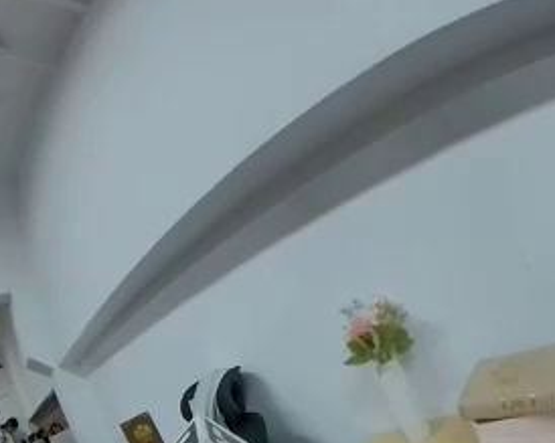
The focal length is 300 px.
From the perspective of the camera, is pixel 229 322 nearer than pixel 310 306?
No

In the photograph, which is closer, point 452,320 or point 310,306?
point 452,320

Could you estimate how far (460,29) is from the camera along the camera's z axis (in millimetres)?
482

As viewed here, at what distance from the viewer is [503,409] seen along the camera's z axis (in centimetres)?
32.5

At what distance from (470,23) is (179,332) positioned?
1.316m

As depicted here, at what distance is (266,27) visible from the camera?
0.745m

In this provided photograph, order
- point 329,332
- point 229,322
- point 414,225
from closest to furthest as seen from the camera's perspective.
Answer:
point 414,225 → point 329,332 → point 229,322

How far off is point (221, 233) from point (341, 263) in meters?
0.438

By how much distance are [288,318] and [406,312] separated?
0.352 metres

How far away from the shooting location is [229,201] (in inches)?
35.94

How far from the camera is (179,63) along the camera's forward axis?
96.6cm

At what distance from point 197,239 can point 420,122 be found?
78.2 cm

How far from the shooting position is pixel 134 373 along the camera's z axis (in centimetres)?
150.3

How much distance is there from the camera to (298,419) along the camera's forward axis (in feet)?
2.731

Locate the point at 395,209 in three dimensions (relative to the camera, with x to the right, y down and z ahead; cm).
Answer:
(26.6, -3.6, 67.2)

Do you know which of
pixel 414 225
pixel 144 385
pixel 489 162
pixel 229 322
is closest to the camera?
pixel 489 162

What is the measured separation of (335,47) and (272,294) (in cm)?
64.7

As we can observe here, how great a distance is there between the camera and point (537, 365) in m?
0.349

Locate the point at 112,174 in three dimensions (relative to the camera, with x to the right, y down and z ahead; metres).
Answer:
(-0.638, -0.195, 1.219)

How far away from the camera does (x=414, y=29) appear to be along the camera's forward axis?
20.04 inches

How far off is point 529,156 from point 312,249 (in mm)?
561

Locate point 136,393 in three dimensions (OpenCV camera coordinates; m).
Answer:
(-0.824, 0.877, 1.521)

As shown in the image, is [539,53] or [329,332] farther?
[329,332]
